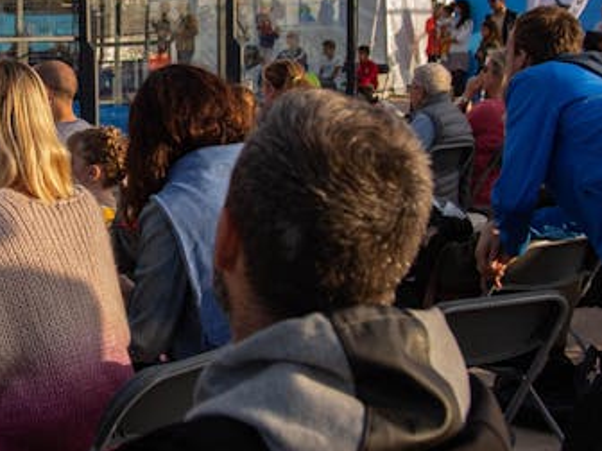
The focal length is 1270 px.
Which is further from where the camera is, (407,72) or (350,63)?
(407,72)

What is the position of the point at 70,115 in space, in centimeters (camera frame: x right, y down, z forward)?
(-109, -52, 594)

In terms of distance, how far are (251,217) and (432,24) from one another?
21201mm

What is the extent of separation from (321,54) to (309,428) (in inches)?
814

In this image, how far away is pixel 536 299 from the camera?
3.92m

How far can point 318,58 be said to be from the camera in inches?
880

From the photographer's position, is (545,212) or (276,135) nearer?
(276,135)

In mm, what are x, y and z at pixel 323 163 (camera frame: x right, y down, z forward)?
(24, -72, 1506)

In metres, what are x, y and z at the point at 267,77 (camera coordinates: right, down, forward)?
(-0.19, -0.85, 7.34)

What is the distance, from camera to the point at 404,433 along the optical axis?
1.37 meters

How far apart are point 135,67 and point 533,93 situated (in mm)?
10718

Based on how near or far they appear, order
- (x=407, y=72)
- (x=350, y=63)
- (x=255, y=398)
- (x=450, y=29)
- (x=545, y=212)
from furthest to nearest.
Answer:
(x=407, y=72) → (x=450, y=29) → (x=350, y=63) → (x=545, y=212) → (x=255, y=398)

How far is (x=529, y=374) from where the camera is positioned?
4.02 metres

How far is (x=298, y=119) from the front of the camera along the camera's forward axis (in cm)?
154

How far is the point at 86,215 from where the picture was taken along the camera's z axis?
3.18 meters

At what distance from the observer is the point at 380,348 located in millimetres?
1408

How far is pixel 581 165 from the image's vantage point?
516 cm

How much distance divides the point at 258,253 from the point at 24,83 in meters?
2.07

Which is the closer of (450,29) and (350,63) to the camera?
(350,63)

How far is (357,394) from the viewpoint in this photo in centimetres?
138

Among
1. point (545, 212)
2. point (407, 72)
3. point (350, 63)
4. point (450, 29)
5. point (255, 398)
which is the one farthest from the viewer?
point (407, 72)

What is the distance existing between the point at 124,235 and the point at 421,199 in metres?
2.92

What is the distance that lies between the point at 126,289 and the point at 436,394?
10.4 feet
